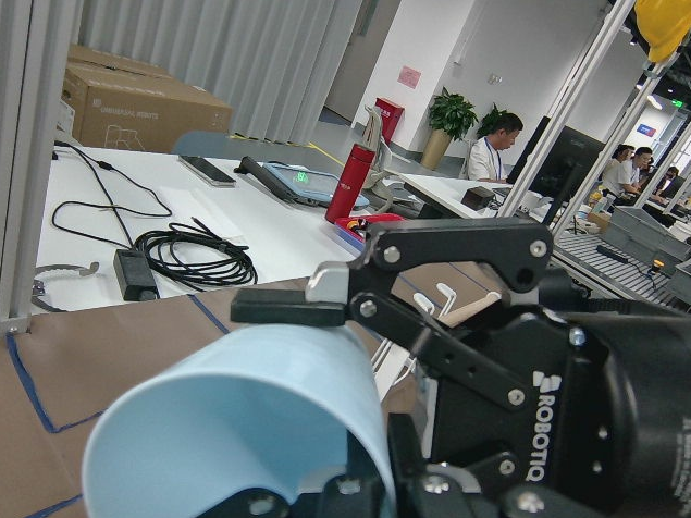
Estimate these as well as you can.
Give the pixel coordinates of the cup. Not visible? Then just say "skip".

247,412

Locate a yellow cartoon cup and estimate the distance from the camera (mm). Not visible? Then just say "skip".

skip

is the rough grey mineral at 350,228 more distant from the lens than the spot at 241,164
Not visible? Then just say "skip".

skip

